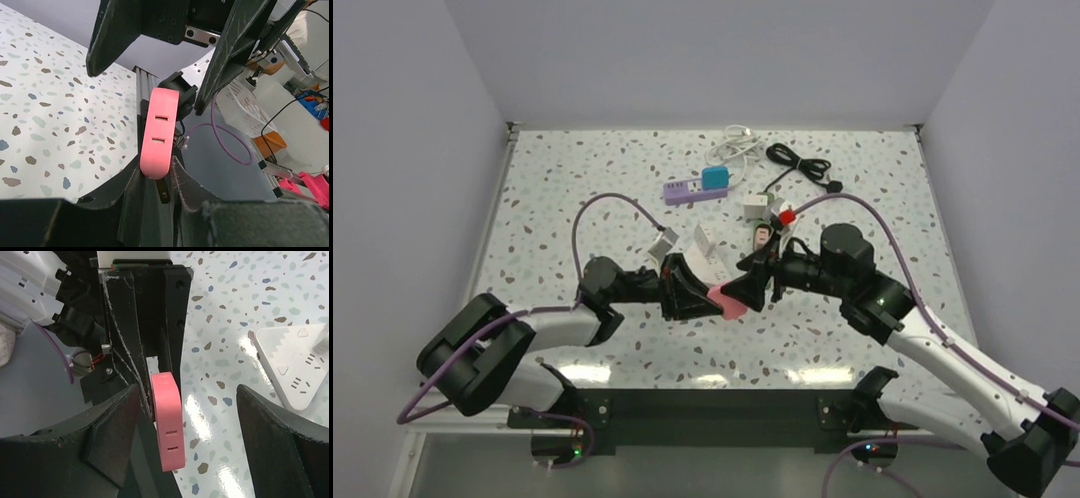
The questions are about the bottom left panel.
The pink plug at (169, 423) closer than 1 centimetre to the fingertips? No
